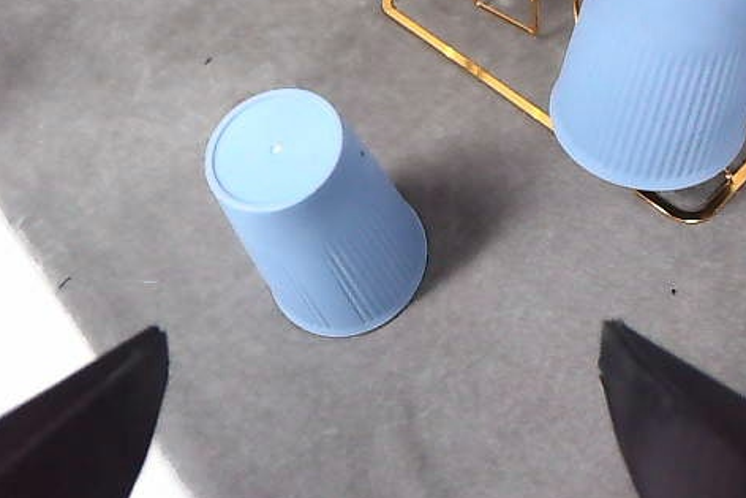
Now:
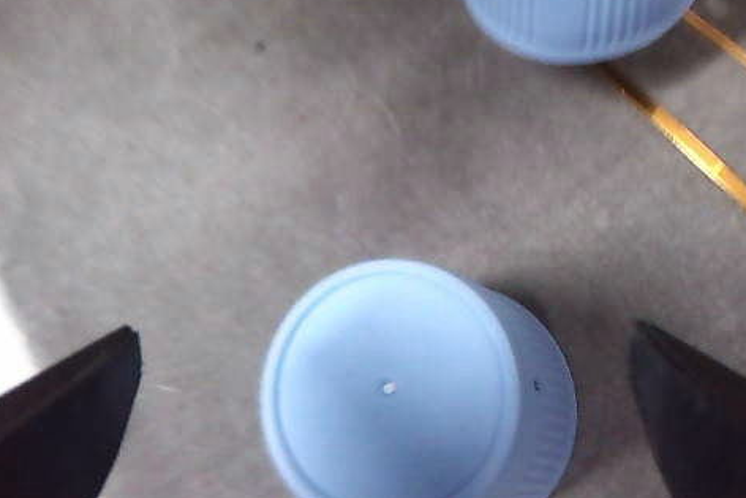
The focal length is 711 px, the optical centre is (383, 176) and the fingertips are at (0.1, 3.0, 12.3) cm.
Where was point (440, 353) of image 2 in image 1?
[304, 129]
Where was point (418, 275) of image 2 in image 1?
[294, 98]
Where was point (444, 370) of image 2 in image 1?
[306, 136]
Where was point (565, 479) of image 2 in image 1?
[422, 286]
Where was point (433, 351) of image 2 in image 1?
[300, 129]
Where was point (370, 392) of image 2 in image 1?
[266, 152]
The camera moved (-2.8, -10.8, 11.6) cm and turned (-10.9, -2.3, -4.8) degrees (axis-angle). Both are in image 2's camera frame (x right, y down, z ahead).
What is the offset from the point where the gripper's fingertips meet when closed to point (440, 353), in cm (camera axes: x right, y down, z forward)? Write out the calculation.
In image 1: (304, 129)
Lens distortion: small
Without the rotation = (304, 129) rotated by (10.9, 2.3, 4.8) degrees = (341, -15)
Shift in y = -15 - 353 = -368 px
Pixels from centre = -15 - 176 = -191 px
Depth = (focal length · move down - pixels from centre · move ahead) / shift = (711 · (-10.8) - (-191) · 11.6) / (-368) = (-7678.8 - (-2215.6)) / (-368) = -5463.2 / (-368) = 14.8 cm
Right of the camera = (x - centre x) · depth / focal length = (440 - 383) · 14.8 / 711 = 1.2 cm
Down from the camera = (y - centre y) · depth / focal length = (353 - 176) · 14.8 / 711 = 3.7 cm
From the fingertips = (right, down, depth) - fingertips = (1.2, 3.7, 14.8) - (0.1, 3.0, 12.3) = (1.1, 0.7, 2.5) cm
If I closed now, would that point be between the fingertips? no
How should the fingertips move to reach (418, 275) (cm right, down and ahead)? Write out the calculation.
In image 1: (294, 98)
Lens distortion: small
Without the rotation = (294, 98) rotated by (10.9, 2.3, 4.8) degrees = (333, -49)
Shift in y = -49 - 275 = -324 px
Pixels from centre = -49 - 176 = -225 px
Depth = (focal length · move down - pixels from centre · move ahead) / shift = (711 · (-10.8) - (-225) · 11.6) / (-324) = (-7678.8 - (-2610)) / (-324) = -5068.8 / (-324) = 15.6 cm
Right of the camera = (x - centre x) · depth / focal length = (418 - 383) · 15.6 / 711 = 0.8 cm
Down from the camera = (y - centre y) · depth / focal length = (275 - 176) · 15.6 / 711 = 2.2 cm
From the fingertips = (right, down, depth) - fingertips = (0.8, 2.2, 15.6) - (0.1, 3.0, 12.3) = (0.7, -0.8, 3.3) cm
If I closed now, would that point be between the fingertips? no
